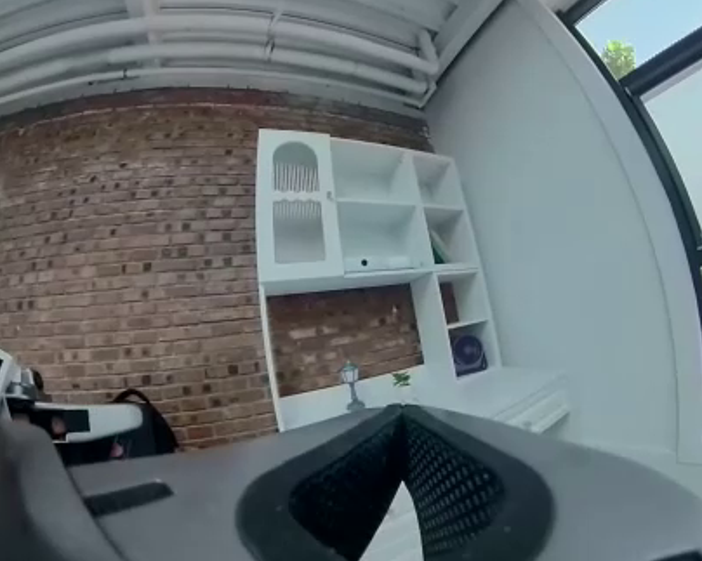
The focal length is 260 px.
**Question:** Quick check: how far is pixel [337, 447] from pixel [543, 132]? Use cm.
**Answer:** 142.7 centimeters

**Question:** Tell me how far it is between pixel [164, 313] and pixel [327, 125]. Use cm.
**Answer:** 138.4 centimeters

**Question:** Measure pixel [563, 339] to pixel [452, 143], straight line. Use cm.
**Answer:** 135.3 centimeters

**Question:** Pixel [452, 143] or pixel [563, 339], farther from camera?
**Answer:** pixel [452, 143]

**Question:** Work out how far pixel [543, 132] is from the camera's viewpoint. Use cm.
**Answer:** 91.8 centimeters

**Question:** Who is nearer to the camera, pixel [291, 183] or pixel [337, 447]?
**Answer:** pixel [337, 447]

